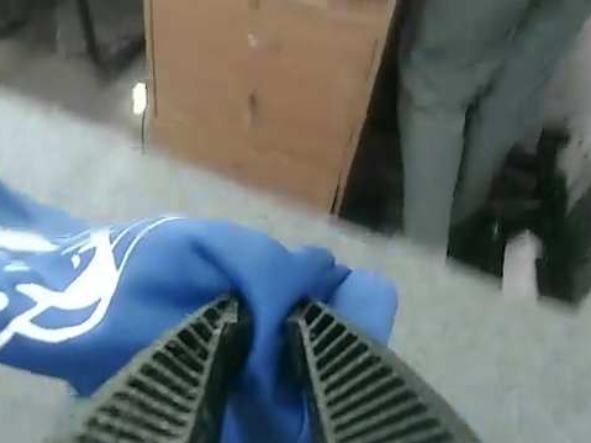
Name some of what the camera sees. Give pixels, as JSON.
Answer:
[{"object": "blue shirt", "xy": [148, 293]}]

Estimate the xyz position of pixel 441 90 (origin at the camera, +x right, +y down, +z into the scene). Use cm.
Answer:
(30.8, -27.7, 118.2)

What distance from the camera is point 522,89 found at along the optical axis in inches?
47.03

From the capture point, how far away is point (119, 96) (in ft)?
5.652

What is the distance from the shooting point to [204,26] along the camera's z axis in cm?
116.8

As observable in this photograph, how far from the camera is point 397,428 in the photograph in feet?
0.290

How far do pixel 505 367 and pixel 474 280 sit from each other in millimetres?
86

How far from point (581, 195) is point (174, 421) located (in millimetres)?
1589

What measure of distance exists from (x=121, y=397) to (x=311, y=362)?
3.4 centimetres

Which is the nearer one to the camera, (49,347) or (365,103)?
(49,347)

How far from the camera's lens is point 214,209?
52.5 cm

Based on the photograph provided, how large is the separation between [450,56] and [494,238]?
0.592 m

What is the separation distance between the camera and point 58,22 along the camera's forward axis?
1.830 metres

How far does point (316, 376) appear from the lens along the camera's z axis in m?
0.100

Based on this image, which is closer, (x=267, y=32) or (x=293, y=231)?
(x=293, y=231)

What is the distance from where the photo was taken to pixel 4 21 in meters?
1.886

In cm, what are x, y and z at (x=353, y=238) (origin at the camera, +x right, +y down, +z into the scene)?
(5.5, 1.6, 52.7)

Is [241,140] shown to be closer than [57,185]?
No
